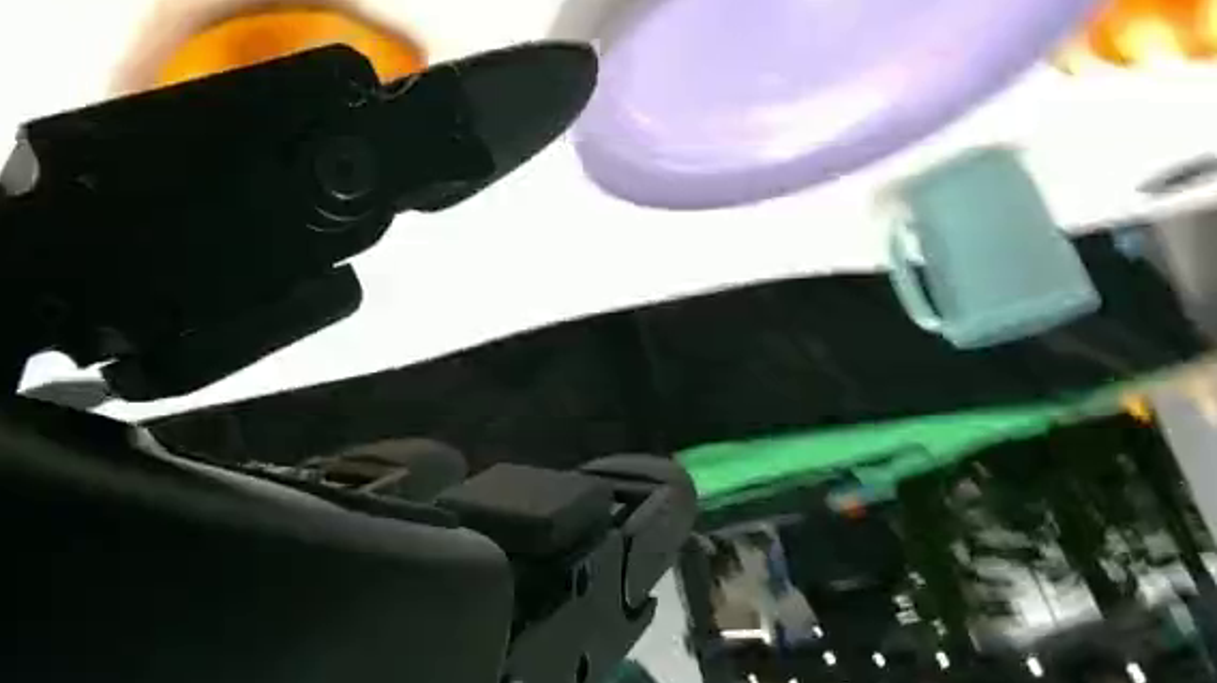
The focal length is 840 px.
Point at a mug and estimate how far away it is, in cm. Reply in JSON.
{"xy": [982, 251], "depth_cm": 46.4}
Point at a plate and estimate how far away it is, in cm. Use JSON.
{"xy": [853, 26], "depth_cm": 31.5}
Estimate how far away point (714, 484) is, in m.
1.00
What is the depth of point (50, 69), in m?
0.25
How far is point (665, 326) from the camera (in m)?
0.93
